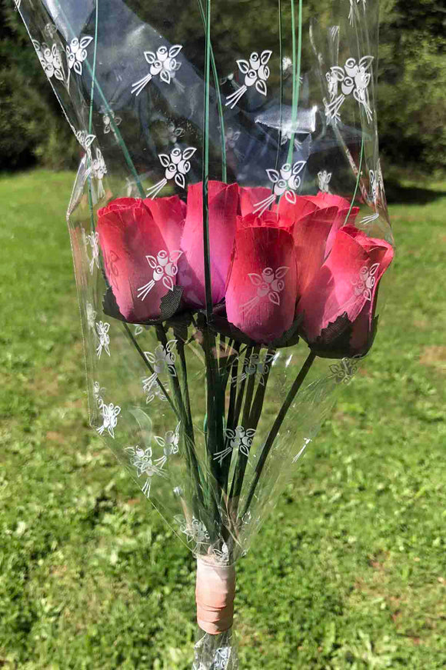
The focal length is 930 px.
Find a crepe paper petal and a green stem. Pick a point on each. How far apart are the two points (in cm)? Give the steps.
Crepe paper petal: pixel (217, 241), depth ≈ 41.6 cm
Green stem: pixel (184, 413), depth ≈ 46.7 cm
Offset in the image plane ≈ 8.3 cm
Depth offset = 46.7 − 41.6 = 5.1 cm
Distance = √(offset in the image plane² + depth offset²) = √(8.3² + 5.1²) = 9.7 cm
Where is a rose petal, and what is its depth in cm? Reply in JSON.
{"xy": [130, 256], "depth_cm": 42.0}
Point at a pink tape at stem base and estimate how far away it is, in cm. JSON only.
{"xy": [214, 596], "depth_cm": 50.4}
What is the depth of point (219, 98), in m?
0.418
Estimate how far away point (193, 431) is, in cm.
47.5
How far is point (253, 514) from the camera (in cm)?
50.0
